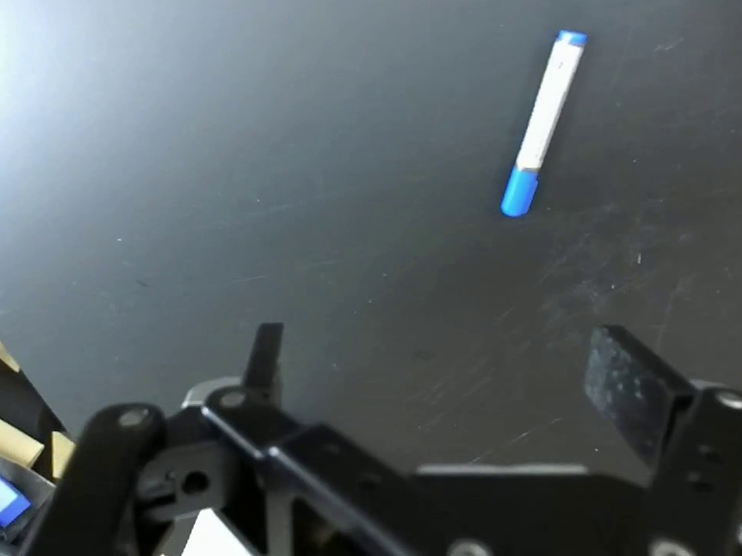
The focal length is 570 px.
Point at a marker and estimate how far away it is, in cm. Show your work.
Location: (570, 43)
Endpoints: (512, 216), (573, 31)
Span in the image = √((573 - 512)² + (216 - 31)²) = 195 px
Physical span ≈ 13.3 cm
Distance from the camera = focal length · physical span / span in the image = 570 · 13.3 / 195 = 38.9 cm
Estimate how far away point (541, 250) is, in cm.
46.2
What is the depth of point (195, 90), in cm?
43.4
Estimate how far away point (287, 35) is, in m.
0.40
